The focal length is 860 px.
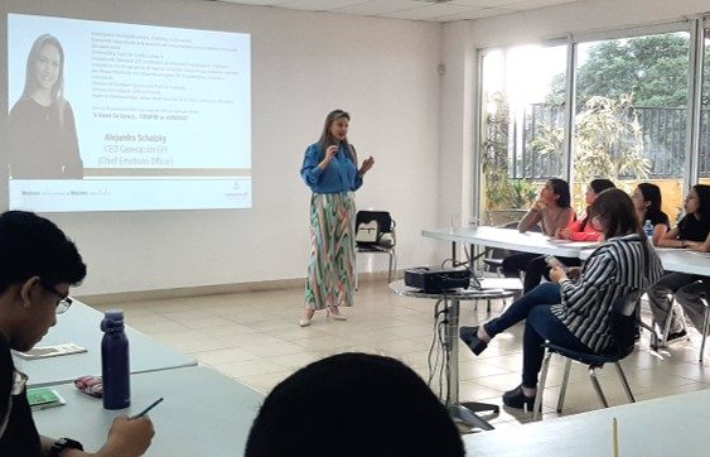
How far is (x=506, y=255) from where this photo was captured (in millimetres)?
7503

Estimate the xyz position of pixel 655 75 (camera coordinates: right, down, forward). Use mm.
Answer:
(2605, -1330, 7436)

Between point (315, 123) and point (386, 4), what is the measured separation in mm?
1360

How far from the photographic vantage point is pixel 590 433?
1975 mm

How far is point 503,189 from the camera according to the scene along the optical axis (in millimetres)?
9139

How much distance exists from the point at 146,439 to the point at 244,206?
670 centimetres

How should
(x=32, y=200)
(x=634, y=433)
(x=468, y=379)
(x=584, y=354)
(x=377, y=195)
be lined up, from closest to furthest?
(x=634, y=433), (x=584, y=354), (x=468, y=379), (x=32, y=200), (x=377, y=195)

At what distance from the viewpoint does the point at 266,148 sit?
8.43 metres

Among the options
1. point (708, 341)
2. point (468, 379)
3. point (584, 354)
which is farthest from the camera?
point (708, 341)

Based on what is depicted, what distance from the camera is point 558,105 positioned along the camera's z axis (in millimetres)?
8489

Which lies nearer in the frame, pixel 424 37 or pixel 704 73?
pixel 704 73

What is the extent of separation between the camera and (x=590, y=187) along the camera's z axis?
663 cm

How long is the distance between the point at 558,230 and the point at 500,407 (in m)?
2.26

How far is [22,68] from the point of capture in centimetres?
727

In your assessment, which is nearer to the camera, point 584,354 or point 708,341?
point 584,354

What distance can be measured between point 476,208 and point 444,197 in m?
0.38

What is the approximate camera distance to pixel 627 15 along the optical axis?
24.6 ft

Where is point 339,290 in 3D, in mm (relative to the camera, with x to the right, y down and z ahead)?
(-122, 503, 6965)

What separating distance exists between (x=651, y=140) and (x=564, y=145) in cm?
101

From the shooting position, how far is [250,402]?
2.19 meters

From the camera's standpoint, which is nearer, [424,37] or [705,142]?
[705,142]

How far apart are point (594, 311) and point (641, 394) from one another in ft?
4.10

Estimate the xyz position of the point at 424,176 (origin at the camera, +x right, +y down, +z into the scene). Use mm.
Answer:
(758, -572, 9415)
